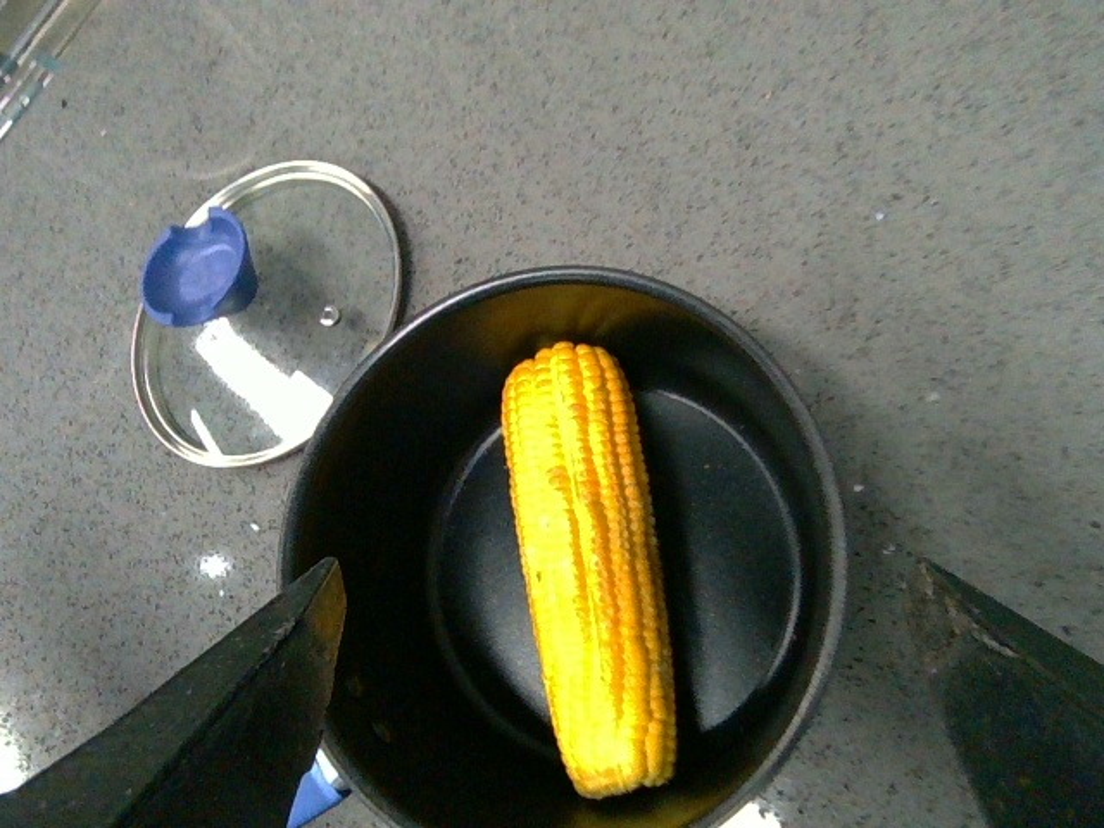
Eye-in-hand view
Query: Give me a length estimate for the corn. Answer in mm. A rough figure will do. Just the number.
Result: 148
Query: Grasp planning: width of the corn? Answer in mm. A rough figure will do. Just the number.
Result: 45
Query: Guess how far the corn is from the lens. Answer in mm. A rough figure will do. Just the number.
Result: 229
